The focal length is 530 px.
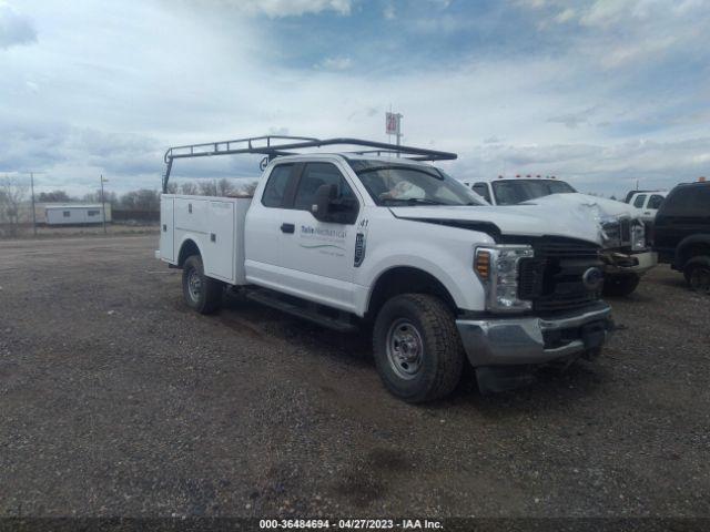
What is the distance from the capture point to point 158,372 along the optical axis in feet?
16.3

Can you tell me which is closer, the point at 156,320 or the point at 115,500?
the point at 115,500

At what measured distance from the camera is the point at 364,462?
3.40m

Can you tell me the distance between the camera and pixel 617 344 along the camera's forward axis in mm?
6039

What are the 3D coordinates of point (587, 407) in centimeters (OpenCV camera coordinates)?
(188, 114, 432)

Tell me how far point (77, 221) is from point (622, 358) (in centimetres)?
5289

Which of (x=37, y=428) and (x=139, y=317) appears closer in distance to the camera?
(x=37, y=428)

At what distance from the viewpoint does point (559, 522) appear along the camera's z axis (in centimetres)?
284

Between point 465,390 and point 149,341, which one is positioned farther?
point 149,341

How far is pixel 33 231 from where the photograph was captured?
3222 cm

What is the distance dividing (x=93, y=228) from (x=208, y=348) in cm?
4219

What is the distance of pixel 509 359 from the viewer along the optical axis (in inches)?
148

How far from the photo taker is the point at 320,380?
482 centimetres

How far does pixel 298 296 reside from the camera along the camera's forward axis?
5594 millimetres

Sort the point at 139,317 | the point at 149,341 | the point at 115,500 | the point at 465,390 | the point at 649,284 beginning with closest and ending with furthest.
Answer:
1. the point at 115,500
2. the point at 465,390
3. the point at 149,341
4. the point at 139,317
5. the point at 649,284

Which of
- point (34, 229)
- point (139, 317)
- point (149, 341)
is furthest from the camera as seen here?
point (34, 229)

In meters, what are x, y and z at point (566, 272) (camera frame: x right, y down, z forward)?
(1.65, 0.05, 4.17)

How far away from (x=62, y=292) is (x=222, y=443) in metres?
6.67

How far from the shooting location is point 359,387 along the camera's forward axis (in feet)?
15.4

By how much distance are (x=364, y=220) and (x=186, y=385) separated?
213 centimetres

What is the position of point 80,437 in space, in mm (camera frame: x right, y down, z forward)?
(-1885, 1177, 3672)

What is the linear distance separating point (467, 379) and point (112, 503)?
3036mm

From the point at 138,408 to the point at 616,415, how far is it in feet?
12.3
